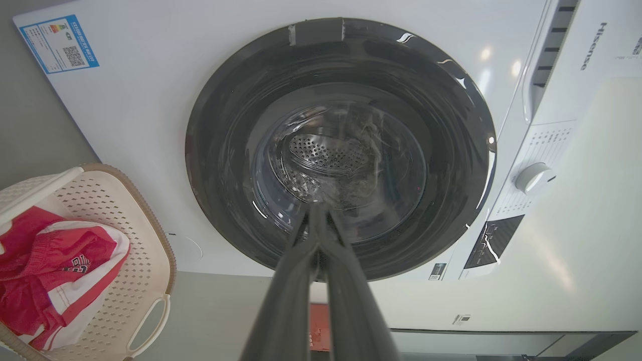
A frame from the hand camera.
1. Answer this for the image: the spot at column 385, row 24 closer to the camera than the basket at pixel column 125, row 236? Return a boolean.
True
